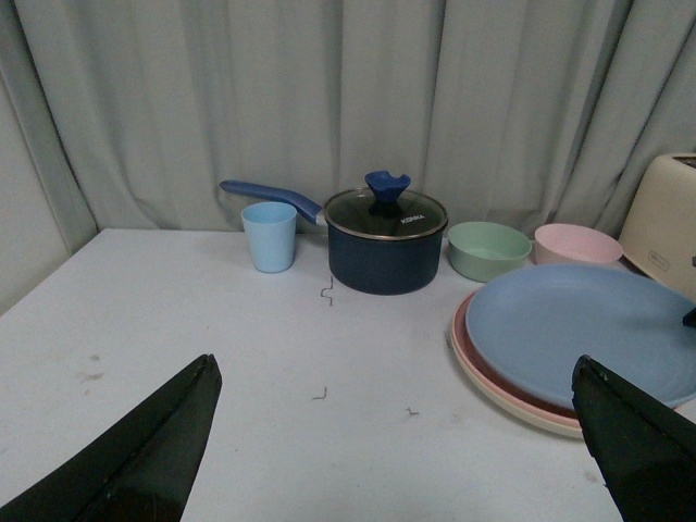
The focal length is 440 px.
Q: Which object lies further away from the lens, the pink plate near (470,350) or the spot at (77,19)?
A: the spot at (77,19)
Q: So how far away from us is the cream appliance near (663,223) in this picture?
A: about 59.6 centimetres
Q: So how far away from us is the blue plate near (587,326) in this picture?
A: about 50.1 centimetres
